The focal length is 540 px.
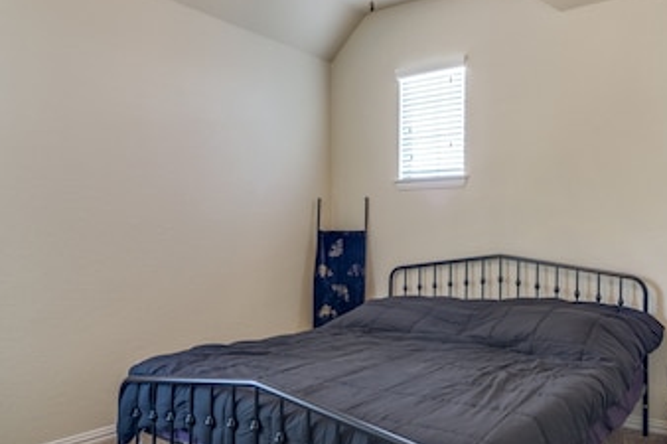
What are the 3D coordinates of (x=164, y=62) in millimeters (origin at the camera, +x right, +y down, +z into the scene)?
(-1018, -1017, 3762)

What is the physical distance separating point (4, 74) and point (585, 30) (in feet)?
10.8

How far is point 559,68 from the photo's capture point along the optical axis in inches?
133

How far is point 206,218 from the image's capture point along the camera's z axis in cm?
396

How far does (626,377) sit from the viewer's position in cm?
236

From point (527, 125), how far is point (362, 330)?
177 cm

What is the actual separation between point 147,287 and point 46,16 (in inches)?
62.7

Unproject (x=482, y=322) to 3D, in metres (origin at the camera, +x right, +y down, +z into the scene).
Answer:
(0.89, 0.59, 3.01)

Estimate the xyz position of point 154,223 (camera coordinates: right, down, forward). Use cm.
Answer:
(-107, 2, 370)

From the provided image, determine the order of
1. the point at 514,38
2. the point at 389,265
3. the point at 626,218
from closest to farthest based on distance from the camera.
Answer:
the point at 626,218 < the point at 514,38 < the point at 389,265

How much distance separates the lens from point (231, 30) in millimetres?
4106

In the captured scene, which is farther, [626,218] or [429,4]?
[429,4]

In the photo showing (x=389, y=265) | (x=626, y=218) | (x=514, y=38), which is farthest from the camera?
(x=389, y=265)

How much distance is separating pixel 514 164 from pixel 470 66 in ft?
2.70

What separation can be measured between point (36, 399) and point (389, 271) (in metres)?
2.33

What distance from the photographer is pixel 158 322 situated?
369 centimetres

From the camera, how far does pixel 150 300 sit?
3.67 metres

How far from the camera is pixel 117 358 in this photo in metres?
3.51

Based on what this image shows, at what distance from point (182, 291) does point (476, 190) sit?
2.11 metres

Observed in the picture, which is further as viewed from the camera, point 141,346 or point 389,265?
point 389,265

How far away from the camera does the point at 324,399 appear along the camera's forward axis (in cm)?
201

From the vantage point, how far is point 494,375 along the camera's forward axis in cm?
224
